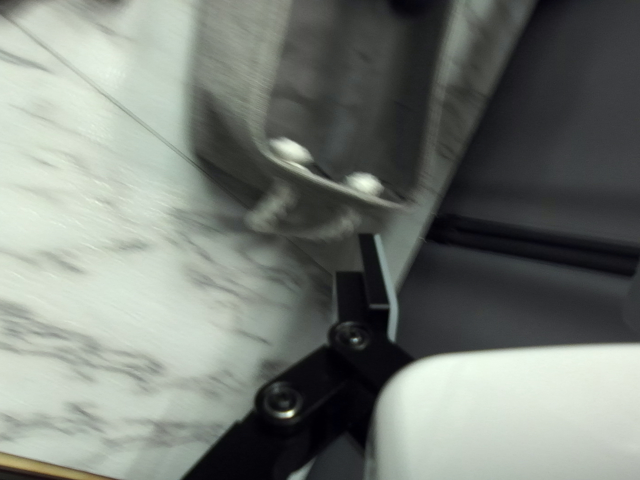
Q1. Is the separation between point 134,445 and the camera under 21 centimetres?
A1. No

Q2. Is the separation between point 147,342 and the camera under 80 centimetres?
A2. Yes

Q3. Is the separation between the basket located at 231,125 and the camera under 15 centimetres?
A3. No

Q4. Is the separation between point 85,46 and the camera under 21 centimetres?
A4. No

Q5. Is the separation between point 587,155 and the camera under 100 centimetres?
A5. Yes

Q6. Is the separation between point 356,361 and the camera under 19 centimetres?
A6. Yes

